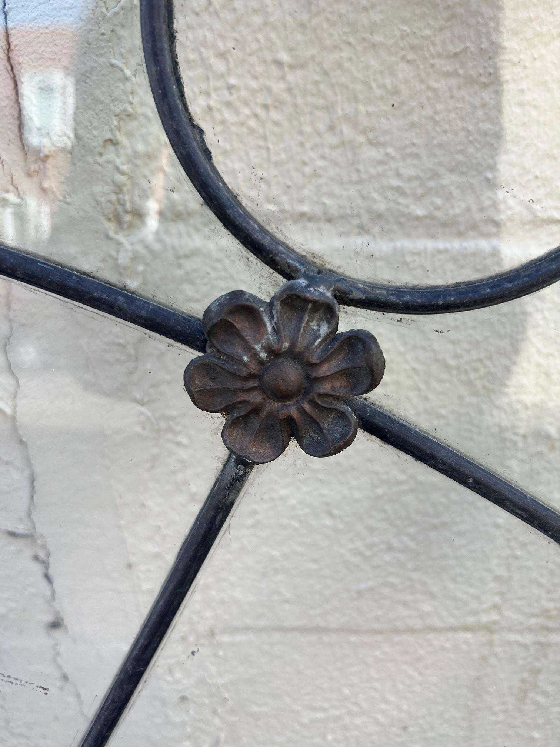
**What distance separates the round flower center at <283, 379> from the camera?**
34.5 cm

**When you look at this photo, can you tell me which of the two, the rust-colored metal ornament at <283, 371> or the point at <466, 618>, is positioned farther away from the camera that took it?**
The point at <466, 618>

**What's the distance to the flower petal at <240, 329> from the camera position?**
34.5 cm

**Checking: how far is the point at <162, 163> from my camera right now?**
38.6 cm

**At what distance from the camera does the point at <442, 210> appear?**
39.5 cm

